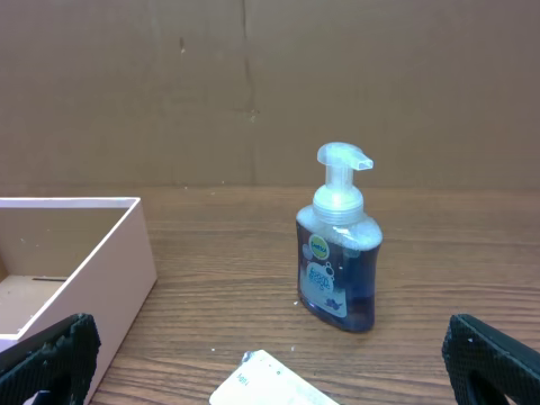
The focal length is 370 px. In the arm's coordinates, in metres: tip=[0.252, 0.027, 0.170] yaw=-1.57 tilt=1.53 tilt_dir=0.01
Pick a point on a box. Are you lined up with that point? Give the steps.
Box: pixel (23, 262)
Going straight down, the gripper lands: below the image
Offset right in the image ≈ -0.296 m
Offset up in the image ≈ 0.275 m
Image right, in the arm's axes = (cos(yaw), sin(yaw)) = (cos(-1.57), sin(-1.57)) = (0.001, -1.000)
Image up, in the arm's axes = (-sin(yaw), cos(yaw)) = (1.000, 0.001)
Move = offset right * image right + offset up * image up = -0.296 * (0.001, -1.000) + 0.275 * (1.000, 0.001) = (0.275, 0.296) m
Goal = tip + move = (0.252, 0.027) + (0.275, 0.296) = (0.527, 0.323) m
Length of the move = sqrt(0.275^2 + 0.296^2) = 0.404 m
Lined up (within 0.02 m)? 0.404 >= 0.02, so no
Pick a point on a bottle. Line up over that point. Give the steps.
Bottle: pixel (338, 231)
Going straight down, the gripper lands: below the image
Offset right in the image ≈ 0.055 m
Offset up in the image ≈ 0.192 m
Image right, in the arm's axes = (cos(yaw), sin(yaw)) = (cos(-1.57), sin(-1.57)) = (0.001, -1.000)
Image up, in the arm's axes = (-sin(yaw), cos(yaw)) = (1.000, 0.001)
Move = offset right * image right + offset up * image up = 0.055 * (0.001, -1.000) + 0.192 * (1.000, 0.001) = (0.192, -0.055) m
Goal = tip + move = (0.252, 0.027) + (0.192, -0.055) = (0.444, -0.028) m
Length of the move = sqrt(0.192^2 + (-0.055)^2) = 0.200 m
Lined up before moving (within 0.02 m)? 0.200 >= 0.02, so no
